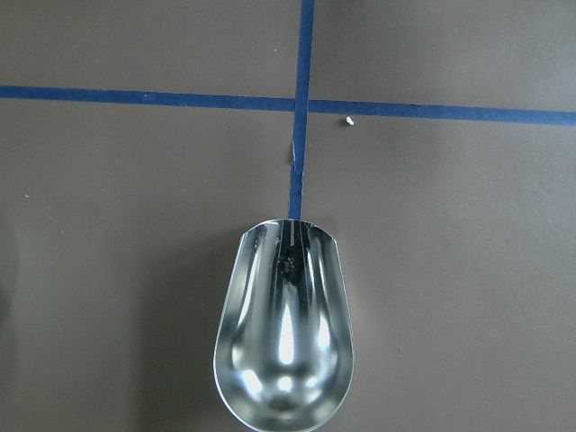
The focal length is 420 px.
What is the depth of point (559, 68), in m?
0.316
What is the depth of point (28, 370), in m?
0.335
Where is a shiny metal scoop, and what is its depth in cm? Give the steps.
Pixel: (284, 353)
Opposite edges: (220, 325), (349, 325)
Apparent size = 349 − 220 = 129 px
True size ≈ 9.4 cm
Depth = focal length × true size / apparent size = 420 × 9.4 / 129 = 30.6 cm
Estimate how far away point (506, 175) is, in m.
0.319
